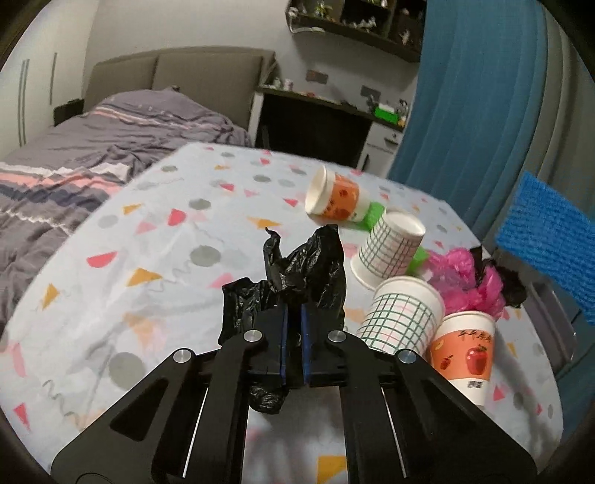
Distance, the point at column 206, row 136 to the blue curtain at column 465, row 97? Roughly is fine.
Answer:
Around 49 inches
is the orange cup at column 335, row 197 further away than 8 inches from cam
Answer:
Yes
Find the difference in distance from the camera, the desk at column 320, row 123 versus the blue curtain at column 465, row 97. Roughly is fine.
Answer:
Around 29 inches
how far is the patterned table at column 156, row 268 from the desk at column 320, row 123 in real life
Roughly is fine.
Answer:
Around 57 inches
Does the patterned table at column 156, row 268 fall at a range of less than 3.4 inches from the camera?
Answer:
No
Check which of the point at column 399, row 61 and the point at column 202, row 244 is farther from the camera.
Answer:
The point at column 399, row 61
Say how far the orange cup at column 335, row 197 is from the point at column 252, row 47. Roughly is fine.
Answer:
Around 69 inches
